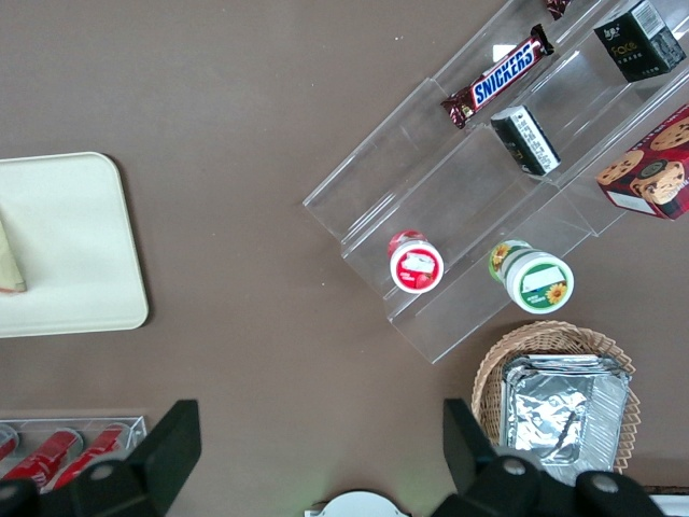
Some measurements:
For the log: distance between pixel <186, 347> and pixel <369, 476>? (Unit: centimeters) 36.5 centimeters
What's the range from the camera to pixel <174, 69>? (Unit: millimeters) 551 millimeters
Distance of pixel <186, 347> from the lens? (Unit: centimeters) 65.6 centimeters
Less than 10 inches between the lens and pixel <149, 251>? no
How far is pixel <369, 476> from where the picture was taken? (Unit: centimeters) 70.9 centimeters
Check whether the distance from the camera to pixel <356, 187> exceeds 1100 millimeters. no
